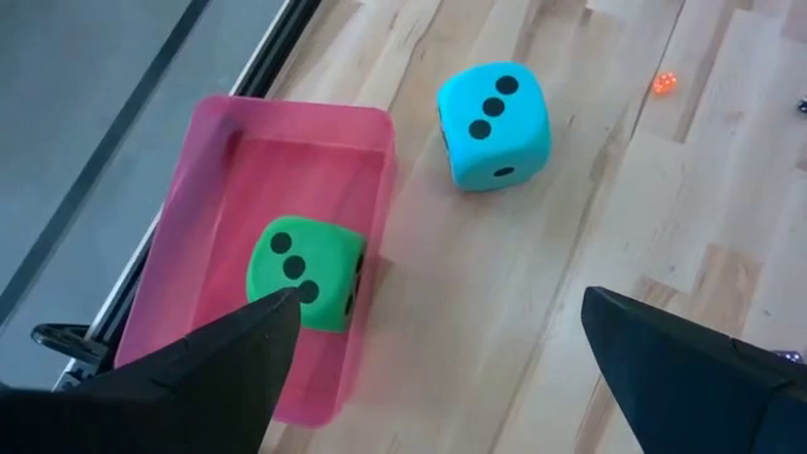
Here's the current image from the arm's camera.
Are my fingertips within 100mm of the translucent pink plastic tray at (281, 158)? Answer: No
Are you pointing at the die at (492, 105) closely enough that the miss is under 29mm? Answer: No
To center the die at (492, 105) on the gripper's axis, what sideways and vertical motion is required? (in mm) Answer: Right by 55mm / up by 39mm
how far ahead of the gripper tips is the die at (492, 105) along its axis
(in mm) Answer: Roughly 234mm
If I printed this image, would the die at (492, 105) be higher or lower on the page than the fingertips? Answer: Higher
